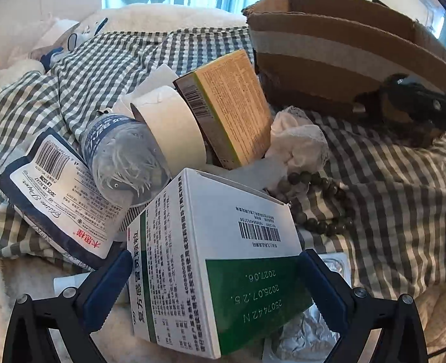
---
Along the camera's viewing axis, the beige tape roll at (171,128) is 11.5 cm out.
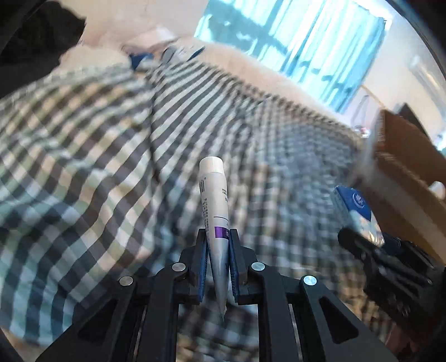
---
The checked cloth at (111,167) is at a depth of 10.2 cm.
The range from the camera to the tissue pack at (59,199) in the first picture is 11.1 cm.
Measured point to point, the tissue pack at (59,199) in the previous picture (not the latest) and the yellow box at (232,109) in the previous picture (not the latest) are 15.3 cm apart.
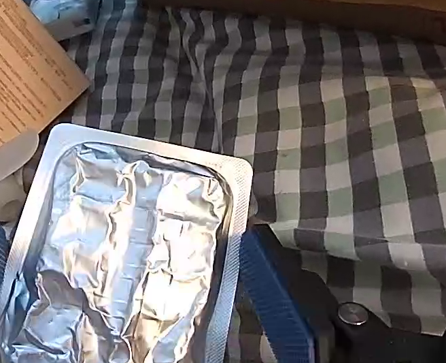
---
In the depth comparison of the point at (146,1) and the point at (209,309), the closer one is the point at (209,309).
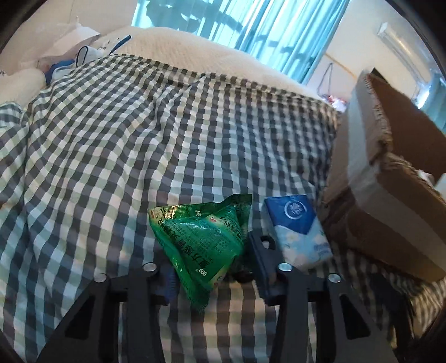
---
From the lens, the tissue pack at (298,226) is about 13.4 cm away.
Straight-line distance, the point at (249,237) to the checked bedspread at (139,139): 14.4 cm.
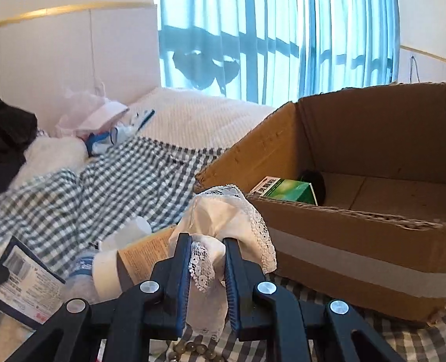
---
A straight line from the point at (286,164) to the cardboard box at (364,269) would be 24.5 cm long.
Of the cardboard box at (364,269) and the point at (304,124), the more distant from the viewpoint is the point at (304,124).
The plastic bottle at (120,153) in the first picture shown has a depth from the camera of 11.3 cm.
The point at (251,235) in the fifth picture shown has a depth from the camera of 12.6 cm.
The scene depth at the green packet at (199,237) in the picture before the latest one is 9.7 cm.
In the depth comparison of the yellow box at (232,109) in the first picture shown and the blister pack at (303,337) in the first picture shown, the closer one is the blister pack.
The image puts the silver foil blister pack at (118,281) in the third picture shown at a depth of 10.9 cm.
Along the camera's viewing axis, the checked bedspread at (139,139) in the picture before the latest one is 16.3 cm out.
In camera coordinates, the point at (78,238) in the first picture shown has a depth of 10.9 cm.
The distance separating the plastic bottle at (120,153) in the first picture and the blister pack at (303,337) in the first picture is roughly 17.6 cm.
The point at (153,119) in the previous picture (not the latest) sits 18.7 cm from the camera.
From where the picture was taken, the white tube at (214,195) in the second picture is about 10.7 cm away.
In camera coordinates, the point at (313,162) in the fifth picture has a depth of 40.0 cm.
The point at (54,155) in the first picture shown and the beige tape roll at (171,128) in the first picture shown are 10.5 cm apart.
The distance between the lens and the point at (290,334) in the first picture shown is 9.9 cm.
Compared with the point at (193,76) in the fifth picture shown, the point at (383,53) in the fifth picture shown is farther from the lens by 26.4 cm.
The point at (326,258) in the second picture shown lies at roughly 15.6 cm from the camera.
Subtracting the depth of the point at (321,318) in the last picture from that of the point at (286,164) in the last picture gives 30.3 cm.
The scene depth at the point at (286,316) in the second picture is 4.7 cm.
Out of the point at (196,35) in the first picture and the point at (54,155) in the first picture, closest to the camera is the point at (54,155) in the first picture.
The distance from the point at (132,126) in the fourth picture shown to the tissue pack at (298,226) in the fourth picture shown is 19.5 cm.
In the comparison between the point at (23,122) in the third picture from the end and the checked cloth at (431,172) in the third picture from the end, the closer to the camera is the checked cloth at (431,172) in the third picture from the end.
